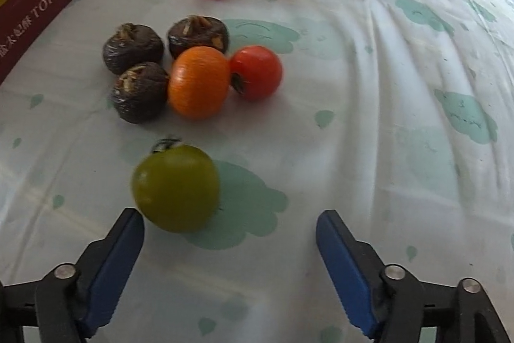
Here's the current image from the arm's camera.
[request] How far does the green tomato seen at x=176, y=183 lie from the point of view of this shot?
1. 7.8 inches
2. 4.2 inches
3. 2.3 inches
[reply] 2. 4.2 inches
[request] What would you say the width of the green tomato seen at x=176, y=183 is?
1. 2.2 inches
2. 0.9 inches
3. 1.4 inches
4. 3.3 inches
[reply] 3. 1.4 inches
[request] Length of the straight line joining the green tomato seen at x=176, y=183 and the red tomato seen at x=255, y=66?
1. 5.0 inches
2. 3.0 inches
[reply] 2. 3.0 inches
